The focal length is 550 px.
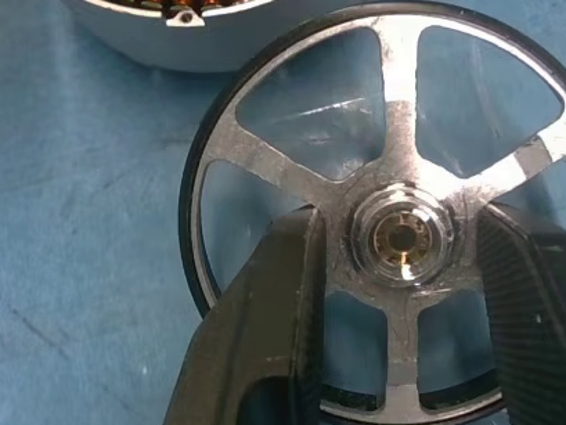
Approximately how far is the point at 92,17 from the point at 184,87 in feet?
0.10

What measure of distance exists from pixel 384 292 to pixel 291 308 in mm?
38

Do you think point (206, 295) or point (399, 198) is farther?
point (206, 295)

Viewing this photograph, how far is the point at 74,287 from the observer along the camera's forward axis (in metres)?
0.14

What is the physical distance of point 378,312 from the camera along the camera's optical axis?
116 mm

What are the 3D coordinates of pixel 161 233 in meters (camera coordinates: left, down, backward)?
(0.029, 0.005, -0.134)

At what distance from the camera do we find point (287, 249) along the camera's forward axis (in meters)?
0.09

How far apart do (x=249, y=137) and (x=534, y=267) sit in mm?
61

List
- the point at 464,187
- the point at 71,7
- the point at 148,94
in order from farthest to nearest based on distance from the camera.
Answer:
the point at 148,94 > the point at 71,7 > the point at 464,187

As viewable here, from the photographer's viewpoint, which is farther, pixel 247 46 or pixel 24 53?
pixel 24 53

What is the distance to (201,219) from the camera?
0.12 metres

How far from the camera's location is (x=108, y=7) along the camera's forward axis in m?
0.11

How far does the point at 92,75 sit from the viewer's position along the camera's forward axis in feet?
0.48

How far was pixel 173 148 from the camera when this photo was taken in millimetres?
138

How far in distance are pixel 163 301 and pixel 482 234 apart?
2.92 inches

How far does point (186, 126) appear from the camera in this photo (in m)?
0.14

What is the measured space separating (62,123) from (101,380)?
2.53 inches

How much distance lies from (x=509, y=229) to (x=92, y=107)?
108 mm

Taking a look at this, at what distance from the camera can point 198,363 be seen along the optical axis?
6.8 cm

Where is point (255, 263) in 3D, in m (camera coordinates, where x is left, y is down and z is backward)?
(0.004, 0.008, -0.084)

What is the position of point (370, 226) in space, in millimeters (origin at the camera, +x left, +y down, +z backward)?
(-17, 3, -103)

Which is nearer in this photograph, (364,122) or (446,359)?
(446,359)

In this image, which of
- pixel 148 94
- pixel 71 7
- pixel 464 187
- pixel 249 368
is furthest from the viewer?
pixel 148 94
